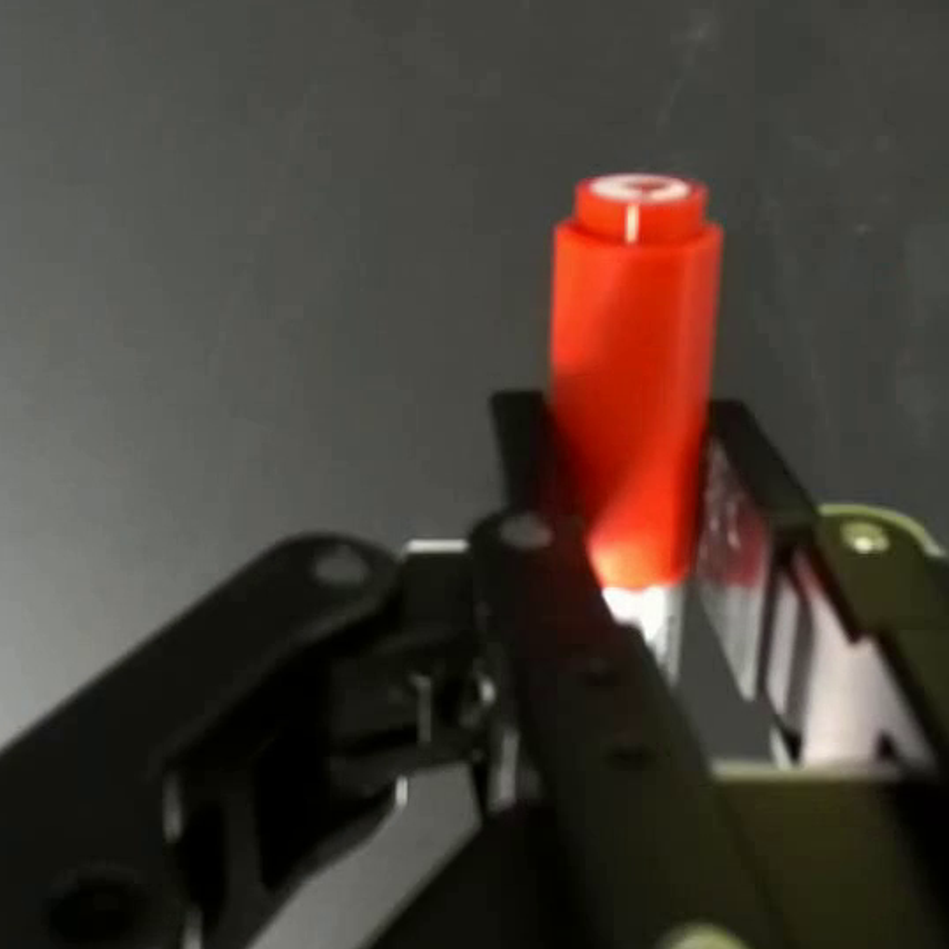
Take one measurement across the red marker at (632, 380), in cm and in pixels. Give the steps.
Actual size ≈ 1.9 cm
Edges: (551, 375), (708, 386)
Size in pixels = √((708 - 551)² + (386 - 375)²) = 157 px
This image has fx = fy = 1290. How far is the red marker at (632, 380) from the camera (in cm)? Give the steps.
Depth = focal length · actual size / size in pixels = 1290 · 1.9 / 157 = 15.6 cm
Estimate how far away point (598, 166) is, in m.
0.262
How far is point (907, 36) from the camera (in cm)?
26.6
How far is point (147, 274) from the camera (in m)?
0.252
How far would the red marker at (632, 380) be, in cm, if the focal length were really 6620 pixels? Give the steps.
Depth = focal length · actual size / size in pixels = 6620 · 1.9 / 157 = 80.1 cm
